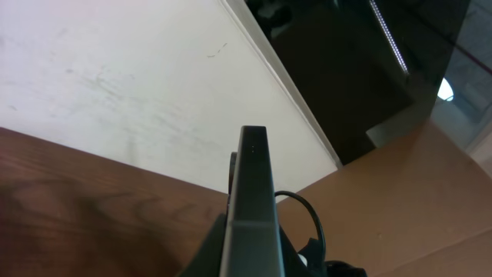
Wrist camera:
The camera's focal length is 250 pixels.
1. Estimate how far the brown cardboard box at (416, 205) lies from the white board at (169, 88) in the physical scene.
around 0.936 m
